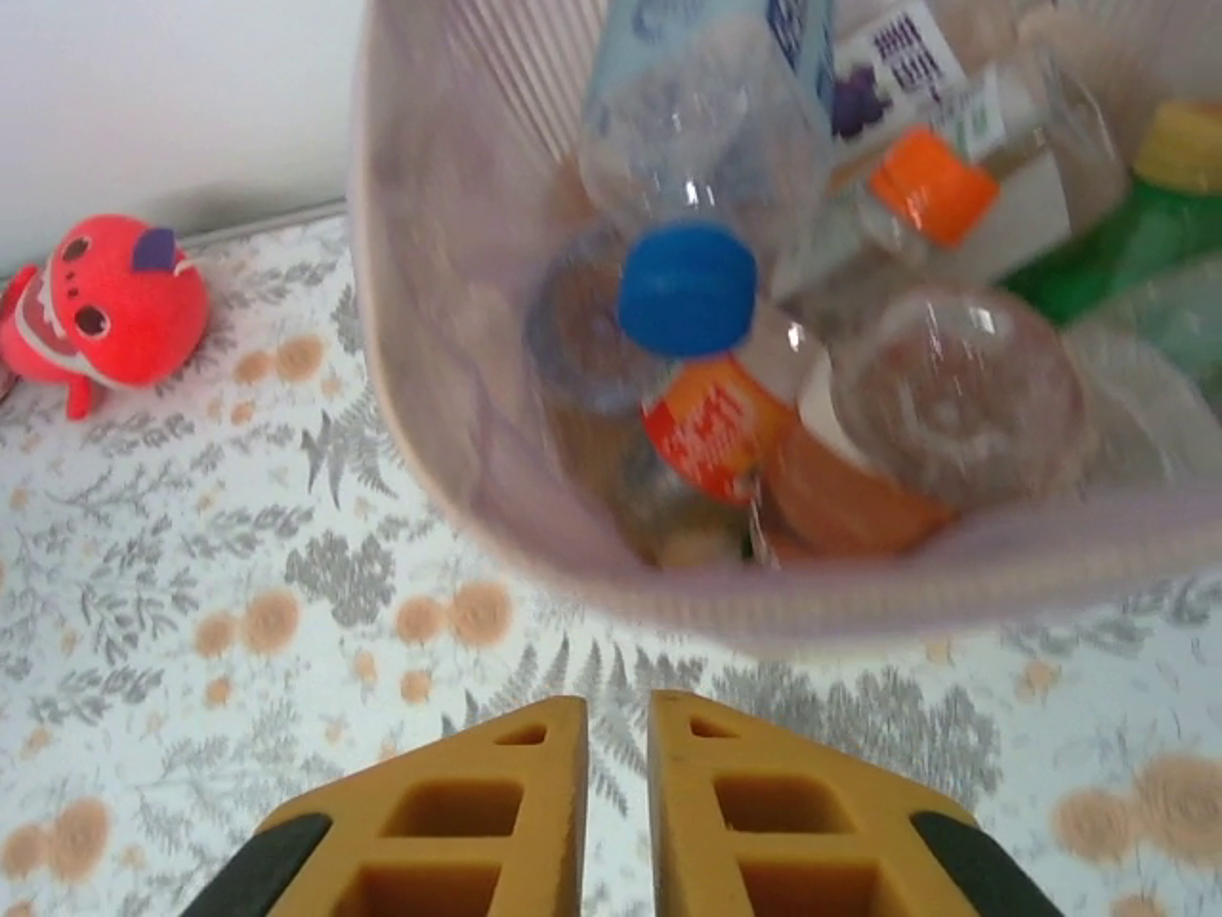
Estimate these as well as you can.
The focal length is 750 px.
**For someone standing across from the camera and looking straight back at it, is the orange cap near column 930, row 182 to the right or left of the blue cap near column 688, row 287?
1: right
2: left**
2

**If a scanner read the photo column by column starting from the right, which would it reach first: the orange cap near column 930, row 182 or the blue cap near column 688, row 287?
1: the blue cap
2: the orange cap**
2

